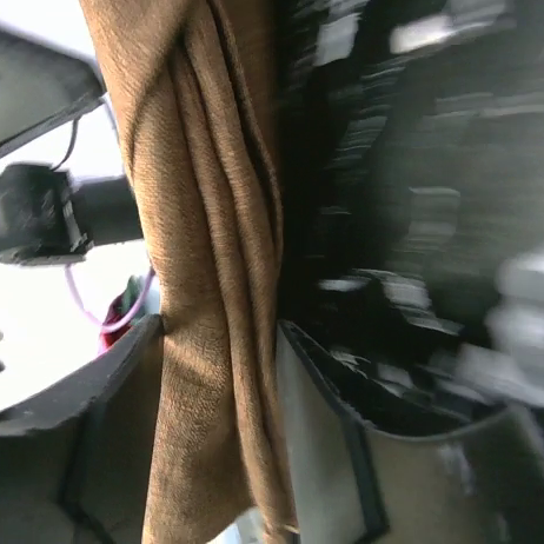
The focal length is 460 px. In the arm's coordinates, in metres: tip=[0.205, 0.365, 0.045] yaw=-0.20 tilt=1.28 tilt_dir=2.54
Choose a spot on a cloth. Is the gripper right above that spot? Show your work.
Cloth: at (183, 44)
Going straight down, the gripper lands at: (214, 326)
Gap right in the image: about -0.006 m
Gap up in the image: about 0.082 m
Image right, in the arm's axes = (cos(yaw), sin(yaw)) = (cos(-0.20), sin(-0.20)) = (0.980, -0.199)
Image up, in the arm's axes = (-sin(yaw), cos(yaw)) = (0.199, 0.980)
Move = gap right * image right + gap up * image up = -0.006 * (0.980, -0.199) + 0.082 * (0.199, 0.980) = (0.010, 0.082) m
Goal = tip + move = (0.205, 0.365) + (0.010, 0.082) = (0.215, 0.447) m
Distance to move = sqrt(0.010^2 + 0.082^2) = 0.083 m
Lined up (within 0.02 m)? 0.083 >= 0.02, so no
